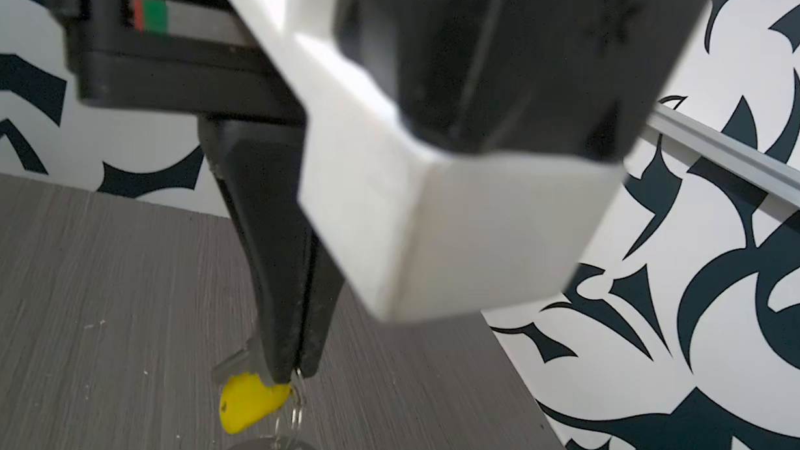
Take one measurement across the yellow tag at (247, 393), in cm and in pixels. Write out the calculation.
Physical span ~ 1.8 cm
Opposite edges: (236, 375), (263, 417)
Span in pixels = sqrt((263 - 236)**2 + (417 - 375)**2) = 50 px
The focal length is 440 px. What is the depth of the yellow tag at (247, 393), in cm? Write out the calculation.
Depth = focal length * physical span / span in pixels = 440 * 1.8 / 50 = 15.8 cm
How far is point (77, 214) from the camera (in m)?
0.511
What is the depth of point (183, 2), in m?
0.089
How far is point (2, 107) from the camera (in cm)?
53.3
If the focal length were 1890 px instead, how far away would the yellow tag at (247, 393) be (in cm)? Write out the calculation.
Depth = focal length * physical span / span in pixels = 1890 * 1.8 / 50 = 68.0 cm
